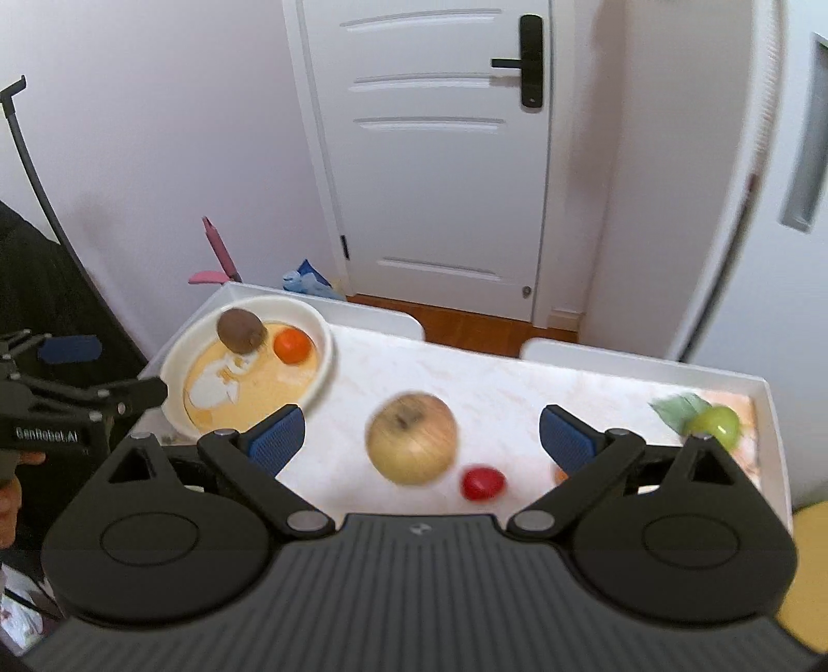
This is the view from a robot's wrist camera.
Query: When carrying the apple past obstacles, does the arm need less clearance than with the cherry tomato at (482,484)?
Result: No
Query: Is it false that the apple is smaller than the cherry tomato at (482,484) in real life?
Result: Yes
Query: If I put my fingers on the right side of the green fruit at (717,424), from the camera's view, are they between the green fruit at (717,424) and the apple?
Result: No
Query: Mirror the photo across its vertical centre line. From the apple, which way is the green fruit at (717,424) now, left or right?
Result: Left
